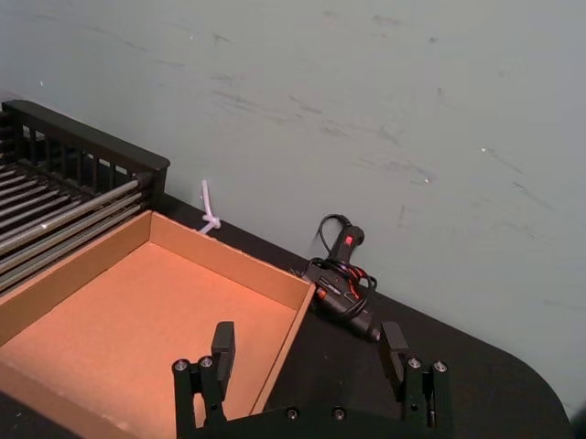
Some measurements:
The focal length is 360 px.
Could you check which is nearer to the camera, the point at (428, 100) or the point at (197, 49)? point at (428, 100)
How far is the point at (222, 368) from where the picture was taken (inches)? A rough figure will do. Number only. 6
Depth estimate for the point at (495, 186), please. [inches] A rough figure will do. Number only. 15
